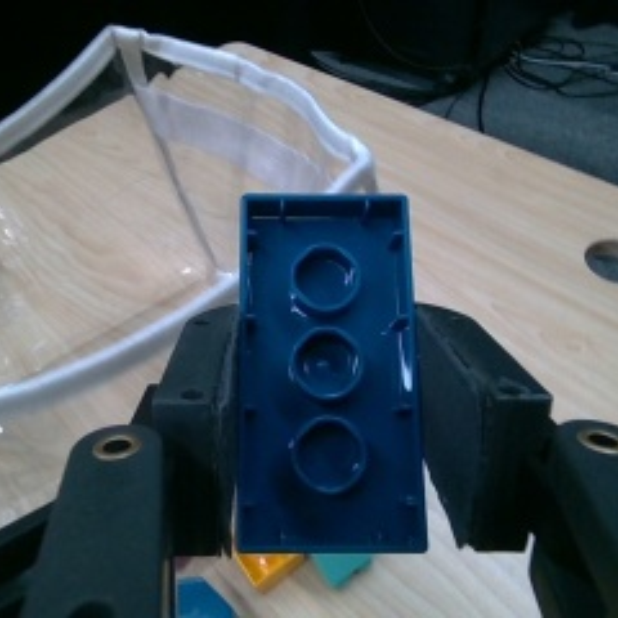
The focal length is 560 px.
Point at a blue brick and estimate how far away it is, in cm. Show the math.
Position in the image: (328, 467)
Edge pixels: (332, 196), (332, 552)
Span in the image = 552 − 196 = 356 px
Physical span ≈ 6.5 cm
Distance from the camera = focal length × physical span ÷ span in the image = 560 × 6.5 ÷ 356 = 10.2 cm
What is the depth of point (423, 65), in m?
1.721
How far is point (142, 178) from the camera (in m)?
0.562
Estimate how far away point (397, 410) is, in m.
0.095
